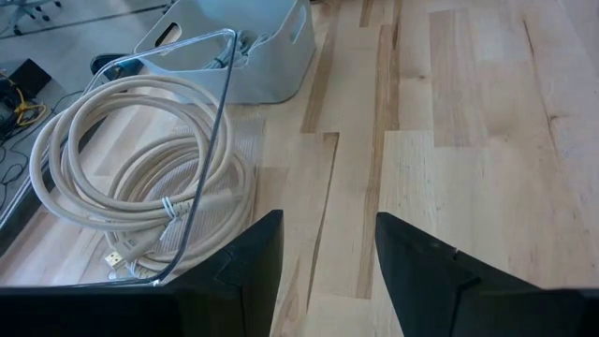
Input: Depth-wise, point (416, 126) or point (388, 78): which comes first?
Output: point (416, 126)
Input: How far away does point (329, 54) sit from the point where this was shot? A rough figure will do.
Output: approximately 37cm
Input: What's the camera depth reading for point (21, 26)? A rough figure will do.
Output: approximately 350cm
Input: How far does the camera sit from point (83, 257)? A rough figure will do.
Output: approximately 30cm
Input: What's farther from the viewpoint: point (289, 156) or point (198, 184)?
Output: point (289, 156)
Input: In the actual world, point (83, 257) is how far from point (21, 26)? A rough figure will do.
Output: approximately 476cm
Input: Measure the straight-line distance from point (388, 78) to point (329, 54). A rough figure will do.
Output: approximately 9cm
